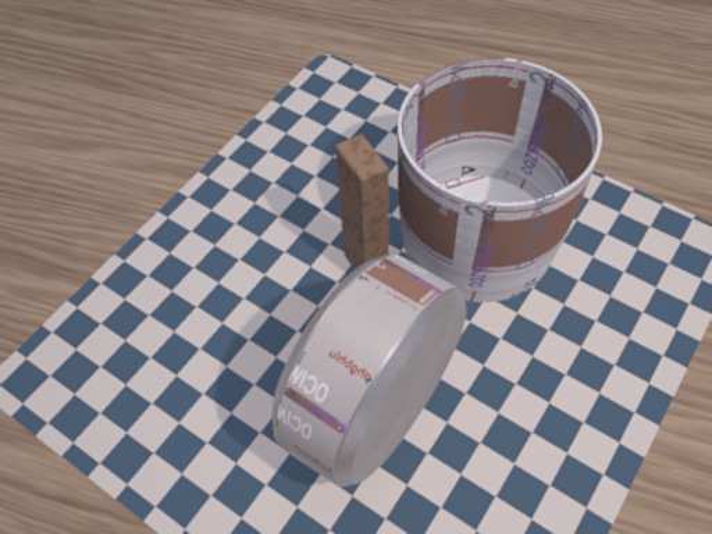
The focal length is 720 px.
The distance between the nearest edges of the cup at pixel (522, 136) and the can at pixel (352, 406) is 2.1 cm.
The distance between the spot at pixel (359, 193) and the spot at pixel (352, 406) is 9.2 cm.
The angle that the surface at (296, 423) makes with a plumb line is 26 degrees.
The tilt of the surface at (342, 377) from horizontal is 32 degrees.
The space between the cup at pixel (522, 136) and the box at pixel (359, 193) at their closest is 0.9 cm.
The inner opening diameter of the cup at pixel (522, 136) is 7.8 cm.
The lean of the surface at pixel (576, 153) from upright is 1 degree.
